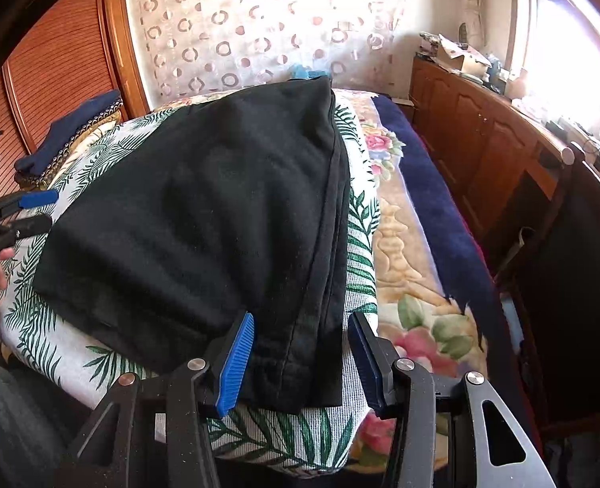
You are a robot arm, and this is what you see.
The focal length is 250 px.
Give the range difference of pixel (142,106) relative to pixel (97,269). approx. 1.582 meters
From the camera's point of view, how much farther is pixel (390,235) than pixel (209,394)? approx. 0.430 meters
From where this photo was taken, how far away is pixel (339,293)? approx. 0.120 meters
